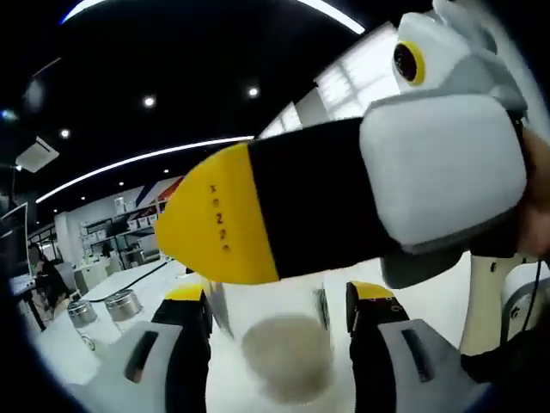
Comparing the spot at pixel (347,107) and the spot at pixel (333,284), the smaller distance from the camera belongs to the spot at pixel (333,284).
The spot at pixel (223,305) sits eight centimetres from the camera.
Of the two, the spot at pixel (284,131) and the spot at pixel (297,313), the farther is the spot at pixel (284,131).
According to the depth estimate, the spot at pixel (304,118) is two hundred ninety-eight centimetres from the camera.
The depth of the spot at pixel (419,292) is fourteen centimetres.
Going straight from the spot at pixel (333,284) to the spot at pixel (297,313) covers nineteen centimetres.
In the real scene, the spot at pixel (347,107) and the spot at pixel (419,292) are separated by two hundred seventy-two centimetres, point to point.
